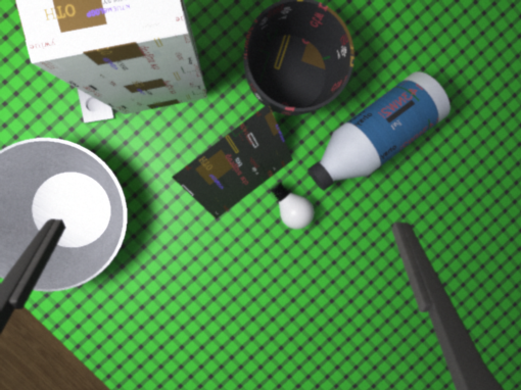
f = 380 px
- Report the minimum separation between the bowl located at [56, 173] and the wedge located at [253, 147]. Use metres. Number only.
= 0.053
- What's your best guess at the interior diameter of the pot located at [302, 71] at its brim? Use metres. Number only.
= 0.101
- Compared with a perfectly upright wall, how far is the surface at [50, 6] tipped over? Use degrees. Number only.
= 90
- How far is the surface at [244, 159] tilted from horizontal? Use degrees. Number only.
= 53
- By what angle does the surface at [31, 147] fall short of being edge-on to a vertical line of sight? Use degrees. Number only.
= 20
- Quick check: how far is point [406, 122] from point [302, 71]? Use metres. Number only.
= 0.128
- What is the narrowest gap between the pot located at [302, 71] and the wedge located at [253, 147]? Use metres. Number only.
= 0.004
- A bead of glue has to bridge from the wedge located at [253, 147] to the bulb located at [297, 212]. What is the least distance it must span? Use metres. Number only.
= 0.014
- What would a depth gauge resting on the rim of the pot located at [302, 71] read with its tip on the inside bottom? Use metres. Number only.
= 0.067
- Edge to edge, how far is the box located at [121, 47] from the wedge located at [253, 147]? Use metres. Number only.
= 0.053
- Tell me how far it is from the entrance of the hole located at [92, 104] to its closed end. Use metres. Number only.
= 0.007
